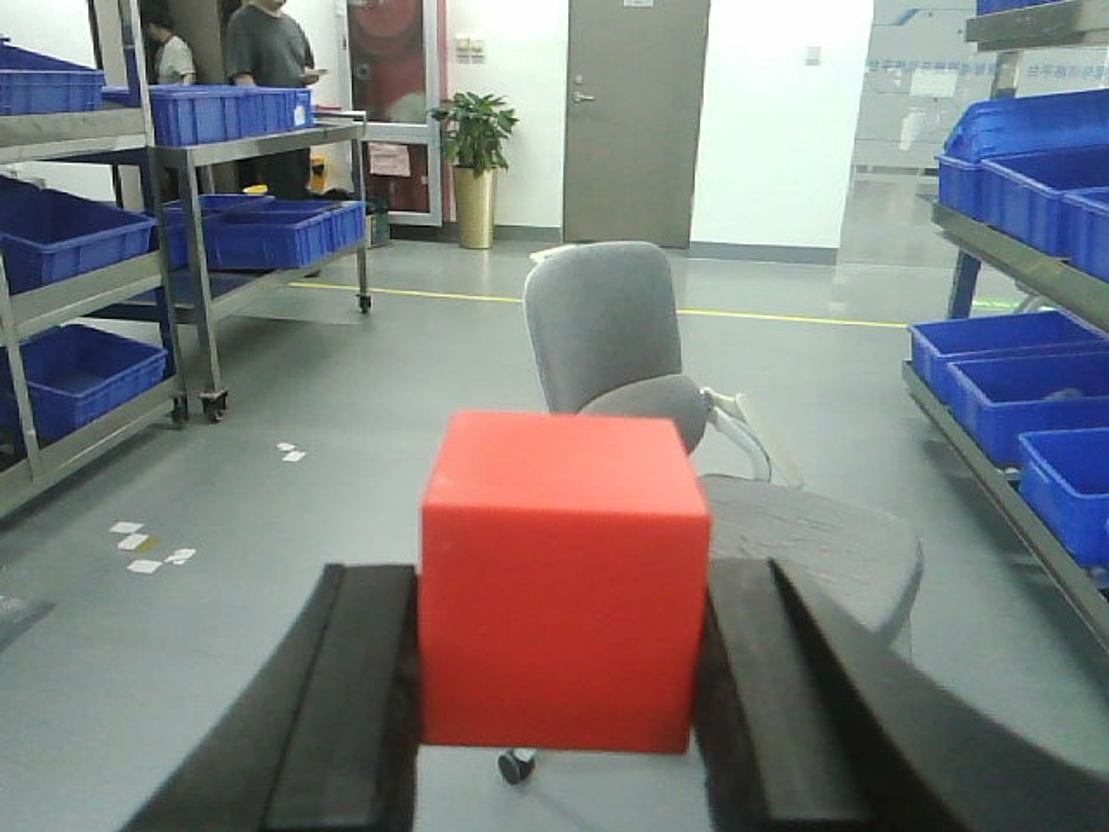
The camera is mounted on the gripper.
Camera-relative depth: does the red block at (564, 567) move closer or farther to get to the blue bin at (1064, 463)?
Farther
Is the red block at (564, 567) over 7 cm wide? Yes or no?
No
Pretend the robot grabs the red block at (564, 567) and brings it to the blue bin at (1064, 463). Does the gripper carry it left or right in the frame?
Right
